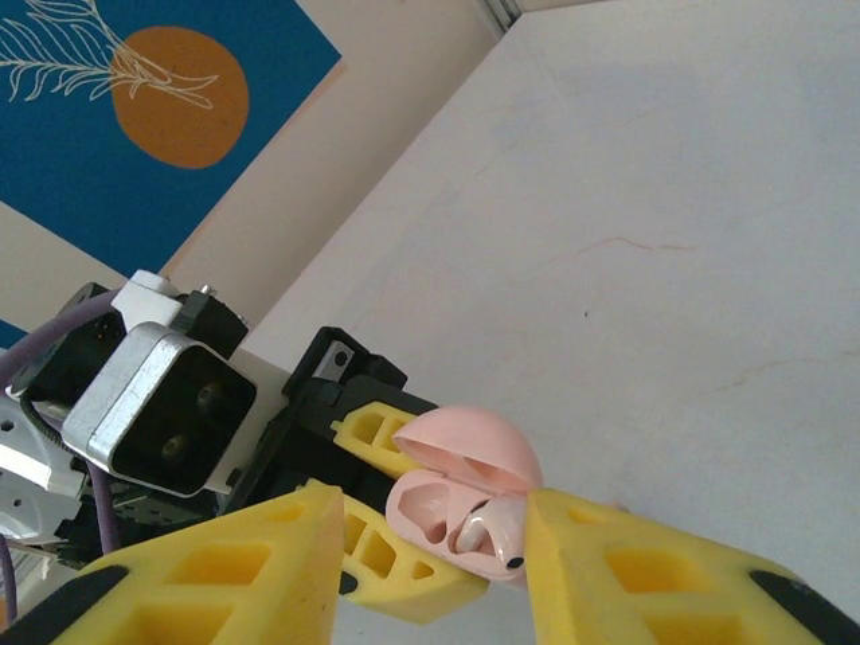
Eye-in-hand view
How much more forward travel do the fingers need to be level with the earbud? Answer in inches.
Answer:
The earbud is 1.1 inches ahead.
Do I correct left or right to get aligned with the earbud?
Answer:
That's right.
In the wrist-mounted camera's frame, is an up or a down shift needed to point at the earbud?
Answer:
Head down to aim at the earbud.
